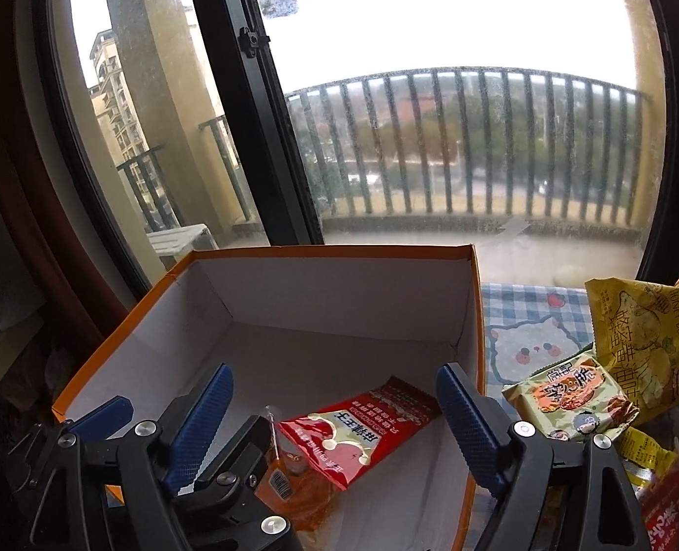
Quick one: depth of pixel (428, 417)? No need to be exact. About 20 cm.
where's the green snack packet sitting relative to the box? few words on the checked cloth, right of the box
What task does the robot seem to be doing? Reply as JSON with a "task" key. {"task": "moving packaged snacks into or out of a box"}
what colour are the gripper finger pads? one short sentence The finger pads are dark blue.
How far back from the lens is the spot seen at (572, 401)? No need to be exact. About 15 cm.
Quick one: depth of the pouch seen at (296, 485)? No need to be exact. About 16 cm.
